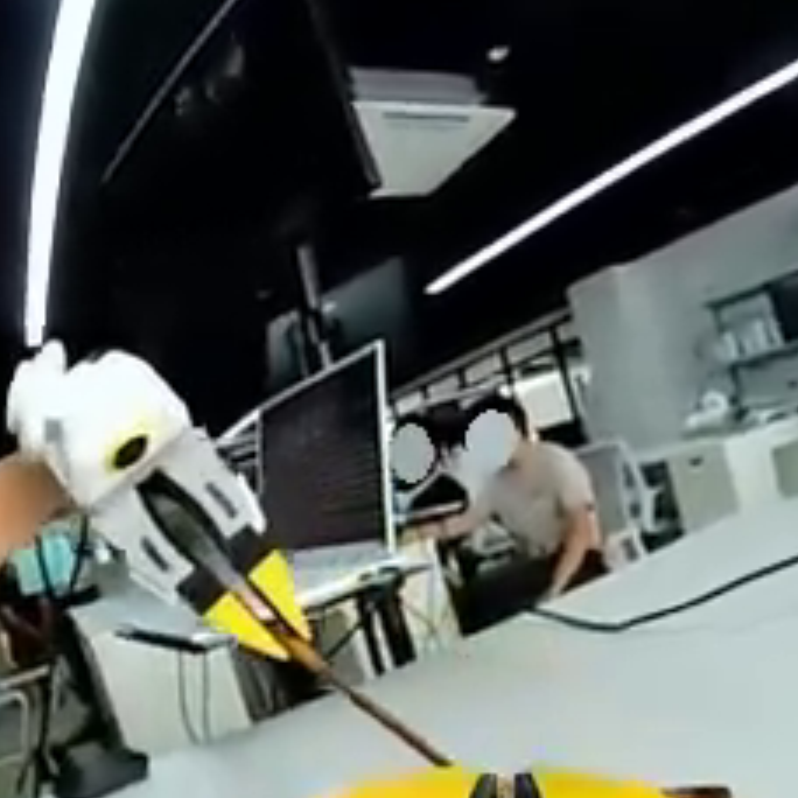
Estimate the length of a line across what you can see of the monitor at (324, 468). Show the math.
Physical size ≈ 22.0 cm
Edges: (320, 371), (328, 546)
Size in pixels = √((328 - 320)² + (546 - 371)²) = 175 px
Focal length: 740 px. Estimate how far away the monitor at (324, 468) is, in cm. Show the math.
Depth = focal length × physical size / size in pixels = 740 × 22.0 / 175 = 93.0 cm
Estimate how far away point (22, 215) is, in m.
2.977
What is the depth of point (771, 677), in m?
0.477
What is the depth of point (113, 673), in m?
1.861
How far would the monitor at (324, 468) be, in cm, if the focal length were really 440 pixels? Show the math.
Depth = focal length × physical size / size in pixels = 440 × 22.0 / 175 = 55.3 cm
